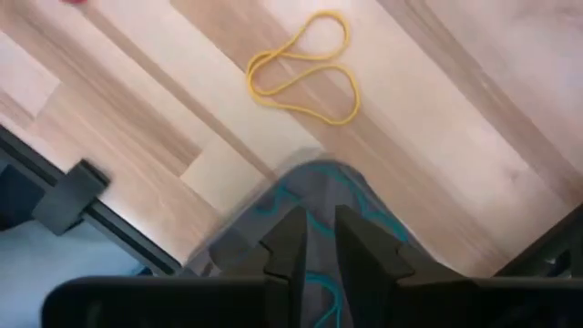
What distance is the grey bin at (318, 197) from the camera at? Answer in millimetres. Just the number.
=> 219
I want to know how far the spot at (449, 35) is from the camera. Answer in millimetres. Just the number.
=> 192
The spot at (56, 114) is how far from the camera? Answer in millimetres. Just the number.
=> 205
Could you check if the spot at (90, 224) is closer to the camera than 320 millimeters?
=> yep
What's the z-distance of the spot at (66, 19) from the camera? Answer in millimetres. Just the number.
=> 190
